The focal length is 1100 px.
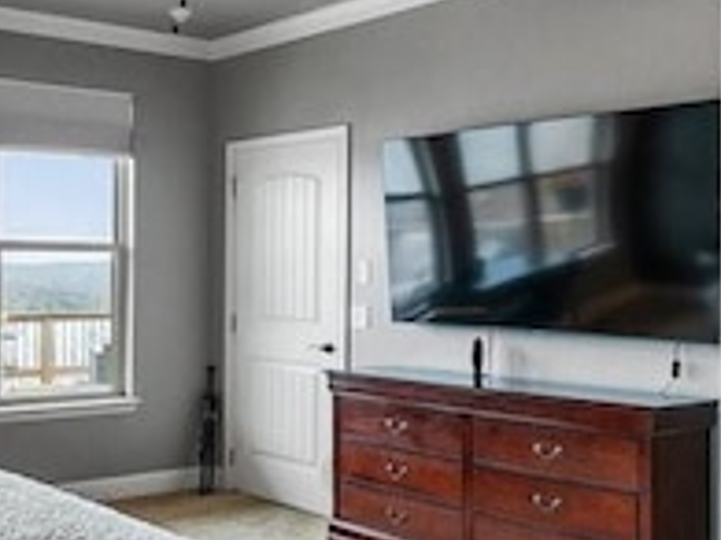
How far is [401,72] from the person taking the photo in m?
5.33

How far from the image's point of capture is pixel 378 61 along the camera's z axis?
17.8 feet

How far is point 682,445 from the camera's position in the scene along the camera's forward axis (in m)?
4.17

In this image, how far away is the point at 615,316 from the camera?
14.8 feet

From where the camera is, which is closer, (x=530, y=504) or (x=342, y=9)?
(x=530, y=504)

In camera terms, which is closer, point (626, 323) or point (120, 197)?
point (626, 323)

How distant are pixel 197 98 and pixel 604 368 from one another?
271 centimetres

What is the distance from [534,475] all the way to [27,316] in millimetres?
2660

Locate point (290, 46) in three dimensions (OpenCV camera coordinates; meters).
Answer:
(-0.38, -1.17, 5.82)

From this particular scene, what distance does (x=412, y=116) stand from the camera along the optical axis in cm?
529

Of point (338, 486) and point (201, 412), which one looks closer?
point (338, 486)

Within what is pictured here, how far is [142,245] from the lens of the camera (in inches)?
233

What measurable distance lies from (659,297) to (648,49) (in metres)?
0.95

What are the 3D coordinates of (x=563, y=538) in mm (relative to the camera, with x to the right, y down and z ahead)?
(676, 954, 4256)

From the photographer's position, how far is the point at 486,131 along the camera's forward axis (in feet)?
16.1

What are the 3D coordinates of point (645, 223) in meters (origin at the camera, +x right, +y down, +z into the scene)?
(0.98, -0.17, 4.42)

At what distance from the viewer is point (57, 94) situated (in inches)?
217

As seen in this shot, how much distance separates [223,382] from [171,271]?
0.70 meters

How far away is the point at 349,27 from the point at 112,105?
1.30 m

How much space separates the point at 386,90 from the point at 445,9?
46 centimetres

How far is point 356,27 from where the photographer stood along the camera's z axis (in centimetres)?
551
